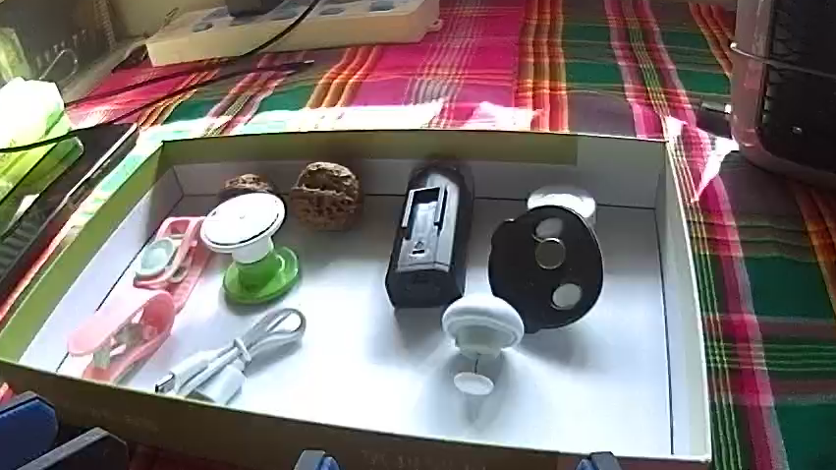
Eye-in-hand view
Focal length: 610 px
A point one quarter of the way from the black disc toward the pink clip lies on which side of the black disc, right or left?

Left.

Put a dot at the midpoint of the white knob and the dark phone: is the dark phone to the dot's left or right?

Left.

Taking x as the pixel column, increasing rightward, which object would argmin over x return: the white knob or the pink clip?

The pink clip.

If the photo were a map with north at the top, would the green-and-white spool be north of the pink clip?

Yes.

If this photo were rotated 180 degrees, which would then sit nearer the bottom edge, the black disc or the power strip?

The power strip.

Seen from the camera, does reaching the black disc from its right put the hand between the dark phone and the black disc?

No.

